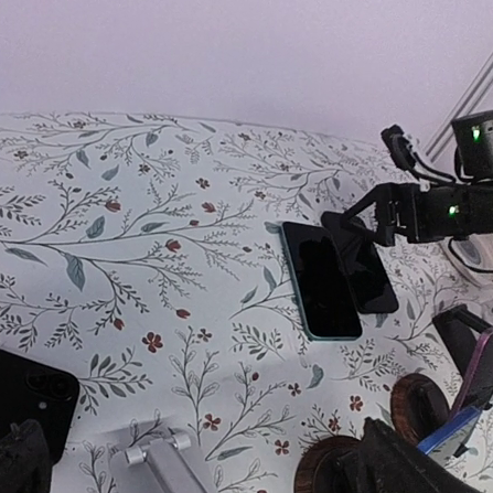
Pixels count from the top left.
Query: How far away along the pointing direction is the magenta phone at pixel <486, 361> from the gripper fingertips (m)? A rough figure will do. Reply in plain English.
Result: That'd be 0.13 m.
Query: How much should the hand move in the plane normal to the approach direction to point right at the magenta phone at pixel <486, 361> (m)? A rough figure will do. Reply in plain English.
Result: It's 0.24 m to the right and 0.10 m down in the gripper's frame.
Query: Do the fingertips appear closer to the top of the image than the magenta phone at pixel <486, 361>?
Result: No.
